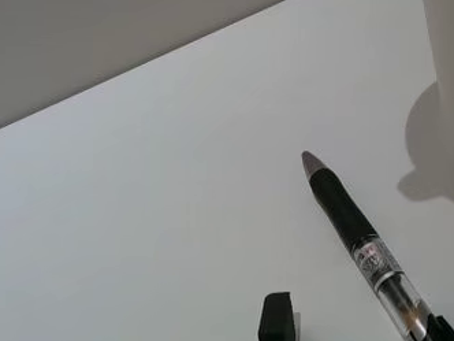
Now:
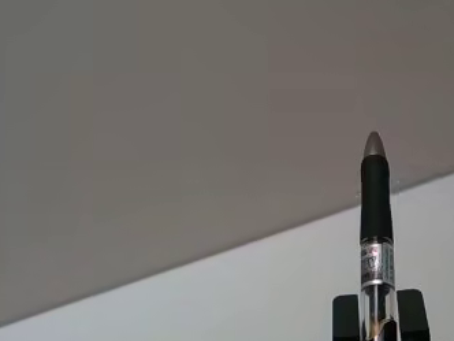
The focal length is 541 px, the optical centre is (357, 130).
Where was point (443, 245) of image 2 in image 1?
[319, 67]
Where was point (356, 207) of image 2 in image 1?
[208, 32]
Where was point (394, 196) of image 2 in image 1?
[257, 12]
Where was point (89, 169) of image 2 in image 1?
out of view
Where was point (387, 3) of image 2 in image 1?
out of view
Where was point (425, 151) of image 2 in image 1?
out of view
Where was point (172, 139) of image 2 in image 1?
out of view
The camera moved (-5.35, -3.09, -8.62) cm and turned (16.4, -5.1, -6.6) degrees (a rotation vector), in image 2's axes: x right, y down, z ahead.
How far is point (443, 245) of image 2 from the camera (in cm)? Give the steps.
Same point in image 1: (319, 67)
Lens distortion: small
Without the rotation = (319, 67) rotated by (-16.4, 5.1, 6.6) degrees = (366, 222)
Shift in x = 366 - 443 = -77 px
Pixels from centre = 366 - 357 = 9 px
Depth = (focal length · move right - pixels from centre · move ahead) / shift = (541 · (-5.35) - 9 · (-8.62)) / (-77) = (-2894.35 - (-77.58)) / (-77) = -2816.77 / (-77) = 36.6 cm
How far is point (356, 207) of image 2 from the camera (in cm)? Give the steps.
Same point in image 1: (208, 32)
Lens distortion: small
Without the rotation = (208, 32) rotated by (-16.4, 5.1, 6.6) degrees = (264, 175)
Shift in x = 264 - 356 = -92 px
Pixels from centre = 264 - 357 = -93 px
Depth = (focal length · move right - pixels from centre · move ahead) / shift = (541 · (-5.35) - (-93) · (-8.62)) / (-92) = (-2894.35 - 801.66) / (-92) = -3696.01 / (-92) = 40.2 cm
